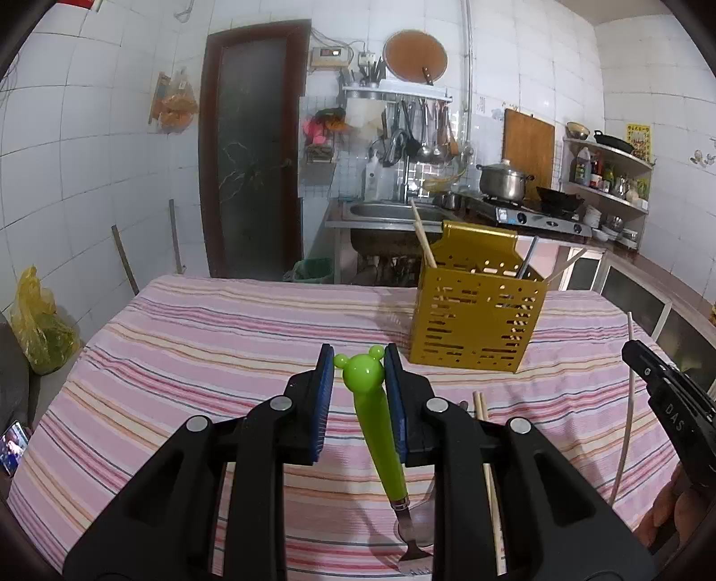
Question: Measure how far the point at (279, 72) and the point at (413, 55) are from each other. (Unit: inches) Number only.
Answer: 29.9

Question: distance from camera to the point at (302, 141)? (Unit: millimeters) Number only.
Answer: 1359

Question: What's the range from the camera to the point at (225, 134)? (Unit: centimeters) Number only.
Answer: 131.8

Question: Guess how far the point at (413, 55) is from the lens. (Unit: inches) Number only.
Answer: 44.5

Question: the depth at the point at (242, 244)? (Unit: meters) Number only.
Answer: 1.638

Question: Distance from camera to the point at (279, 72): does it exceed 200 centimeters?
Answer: No.

